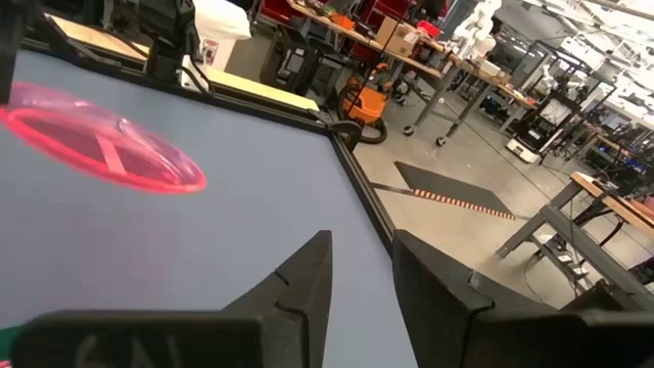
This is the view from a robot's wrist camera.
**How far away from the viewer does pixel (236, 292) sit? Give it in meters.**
About 0.354 m.

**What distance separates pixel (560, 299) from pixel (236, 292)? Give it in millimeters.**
My estimate is 2764 mm.

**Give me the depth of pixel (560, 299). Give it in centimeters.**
I'd estimate 235.4 cm.

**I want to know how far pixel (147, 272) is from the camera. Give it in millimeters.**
Roughly 325 mm.

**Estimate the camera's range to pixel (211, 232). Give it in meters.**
Estimated at 0.399 m.

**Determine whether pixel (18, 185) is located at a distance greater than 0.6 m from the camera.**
No.

